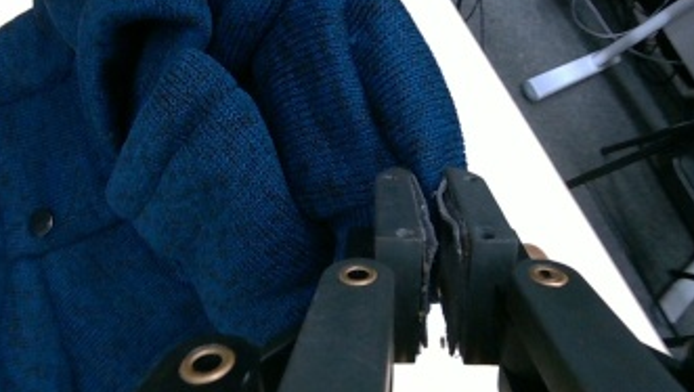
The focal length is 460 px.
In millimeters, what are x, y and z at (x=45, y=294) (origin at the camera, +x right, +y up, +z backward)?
(-132, -43, -213)

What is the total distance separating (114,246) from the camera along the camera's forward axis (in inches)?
8.44

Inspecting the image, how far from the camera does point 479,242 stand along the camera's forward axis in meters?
0.075

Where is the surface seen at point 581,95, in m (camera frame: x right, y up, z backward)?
(0.774, 0.331, -1.426)

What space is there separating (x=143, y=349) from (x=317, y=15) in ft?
0.533

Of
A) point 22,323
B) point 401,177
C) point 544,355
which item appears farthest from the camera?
point 22,323

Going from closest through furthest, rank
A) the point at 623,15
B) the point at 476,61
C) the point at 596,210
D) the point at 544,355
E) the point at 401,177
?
the point at 544,355
the point at 401,177
the point at 476,61
the point at 596,210
the point at 623,15

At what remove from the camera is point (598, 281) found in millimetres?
362

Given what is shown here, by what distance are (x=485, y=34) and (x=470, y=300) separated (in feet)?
4.670

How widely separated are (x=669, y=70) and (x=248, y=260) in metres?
2.002

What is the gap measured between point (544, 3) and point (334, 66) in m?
1.658

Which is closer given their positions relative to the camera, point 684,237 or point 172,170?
point 172,170

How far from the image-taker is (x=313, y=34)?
0.128 m

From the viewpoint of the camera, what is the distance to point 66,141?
0.705ft

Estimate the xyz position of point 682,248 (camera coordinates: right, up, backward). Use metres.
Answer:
(1.096, -0.173, -1.402)

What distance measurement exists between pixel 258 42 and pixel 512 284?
0.104 m

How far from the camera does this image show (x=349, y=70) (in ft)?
0.425

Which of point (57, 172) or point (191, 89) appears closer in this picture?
point (191, 89)

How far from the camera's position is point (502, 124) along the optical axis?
372 millimetres

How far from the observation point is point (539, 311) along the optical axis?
0.061 meters

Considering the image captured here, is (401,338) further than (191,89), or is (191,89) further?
(191,89)

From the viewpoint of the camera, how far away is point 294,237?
12.2 centimetres
